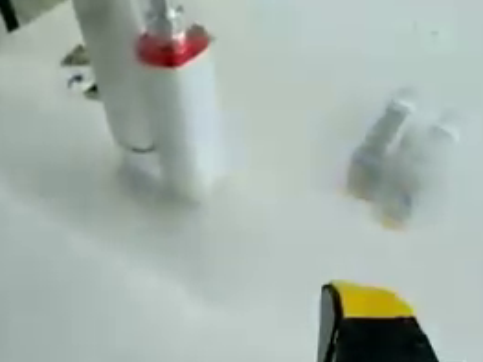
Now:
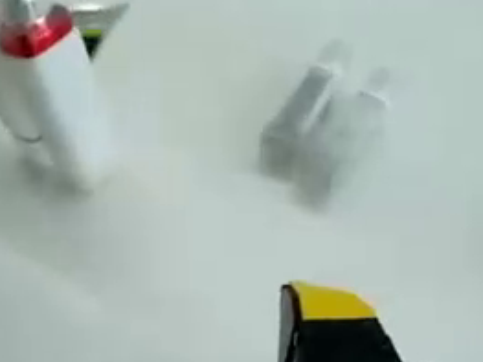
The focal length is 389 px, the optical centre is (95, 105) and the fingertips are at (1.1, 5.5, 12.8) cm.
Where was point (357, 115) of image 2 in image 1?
[431, 145]
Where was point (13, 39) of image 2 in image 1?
[155, 49]
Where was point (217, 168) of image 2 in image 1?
[308, 187]
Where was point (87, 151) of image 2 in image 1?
[204, 163]
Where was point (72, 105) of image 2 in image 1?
[198, 116]
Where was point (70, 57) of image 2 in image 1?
[201, 74]
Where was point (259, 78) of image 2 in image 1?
[342, 111]
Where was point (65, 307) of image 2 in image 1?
[167, 306]
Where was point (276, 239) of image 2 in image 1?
[357, 253]
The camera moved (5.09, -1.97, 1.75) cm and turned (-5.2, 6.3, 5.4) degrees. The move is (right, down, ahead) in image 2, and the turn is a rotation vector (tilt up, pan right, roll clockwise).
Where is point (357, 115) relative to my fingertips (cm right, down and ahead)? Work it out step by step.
Same point in image 1: (431, 145)
Lens distortion: large, but it has little effect on this depth
Corrected for the turn = (431, 145) rotated by (5.2, -6.3, -5.4) degrees = (363, 81)
Shift in y = 81 − 115 = -34 px
Pixels from centre = 81 − 105 = -24 px
Depth = (focal length × move down − pixels from centre × move ahead) / shift = (389 × (-1.97) − (-24) × 1.75) / (-34) = (-766.33 − (-42)) / (-34) = -724.33 / (-34) = 21.3 cm
Right of the camera ≈ 17.2 cm
Down from the camera ≈ 0.6 cm
Offset = (right, down, depth) − fingertips = (17.2, 0.6, 21.3) − (1.1, 5.5, 12.8) = (16.1, -4.9, 8.5) cm
Would the fingertips close on that exact spot? no
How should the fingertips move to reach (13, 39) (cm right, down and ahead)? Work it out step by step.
Same point in image 1: (155, 49)
Lens distortion: small
Corrected for the turn = (155, 49) rotated by (5.2, -6.3, -5.4) degrees = (105, 10)
Shift in x = 105 − 13 = 92 px
Pixels from centre = 105 − 95 = 10 px
Depth = (focal length × move right − pixels from centre × move ahead) / shift = (389 × 5.09 − 10 × 1.75) / 92 = (1980.01 − 17.5) / 92 = 1962.51 / 92 = 21.3 cm
Right of the camera = (x − centre x) × depth / focal length = (13 − 95) × 21.3 / 389 = -4.5 cm
Down from the camera = (y − centre y) × depth / focal length = (39 − 105) × 21.3 / 389 = -3.6 cm
Offset = (right, down, depth) − fingertips = (-4.5, -3.6, 21.3) − (1.1, 5.5, 12.8) = (-5.6, -9.1, 8.5) cm
Would the fingertips close on that exact spot? no
